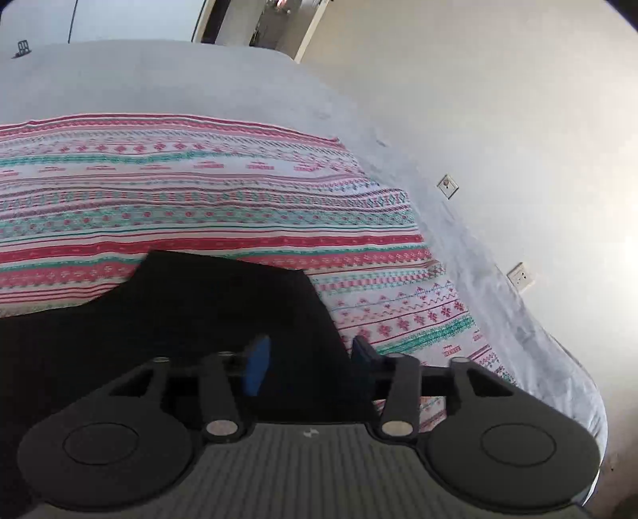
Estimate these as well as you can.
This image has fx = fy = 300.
I want to know how far the spot at (x=438, y=94) is from the camera.
Roughly 1.069 metres.
Tell me how far into the scene the spot at (x=182, y=64) sits, measured from the camera.
Roughly 0.608 metres.
Can you estimate how far the spot at (x=338, y=345) is from the spot at (x=282, y=224)?
Roughly 0.152 metres.
Estimate the camera's range to the spot at (x=253, y=302).
Roughly 0.247 metres.
Quick one: depth of the spot at (x=109, y=224)?
Roughly 0.241 metres.
is the spot at (x=160, y=43) nearer to camera compared to the spot at (x=282, y=224)
(yes/no)
No.
Measure the straight-line distance from the spot at (x=253, y=302) to the spot at (x=160, y=43).
Roughly 1.069 metres.
